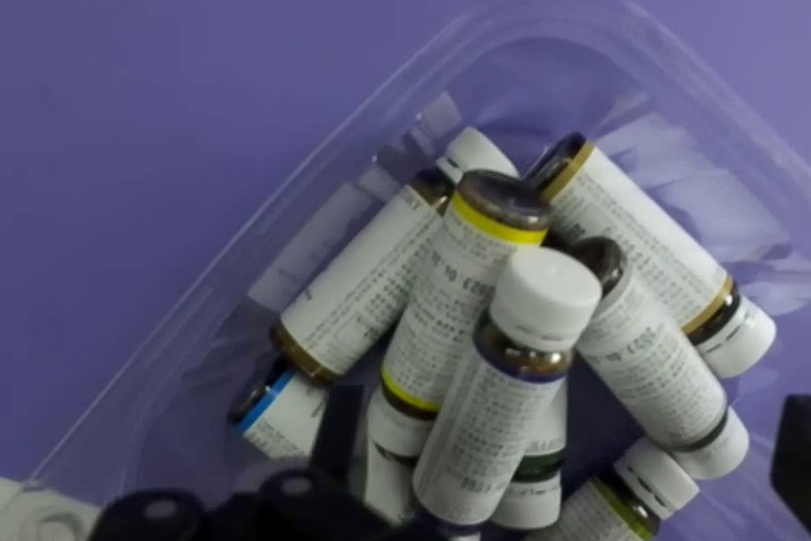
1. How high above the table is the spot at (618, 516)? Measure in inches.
1.0
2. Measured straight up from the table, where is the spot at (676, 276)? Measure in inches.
1.0
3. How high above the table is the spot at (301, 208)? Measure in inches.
0.0
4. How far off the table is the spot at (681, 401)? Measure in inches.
1.3
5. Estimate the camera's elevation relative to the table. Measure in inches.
8.8
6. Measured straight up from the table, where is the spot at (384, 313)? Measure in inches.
1.0
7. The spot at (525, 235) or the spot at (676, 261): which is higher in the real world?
spot at (525, 235)
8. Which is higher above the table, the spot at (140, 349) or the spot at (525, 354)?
spot at (525, 354)
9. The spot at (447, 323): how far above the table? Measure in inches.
1.6
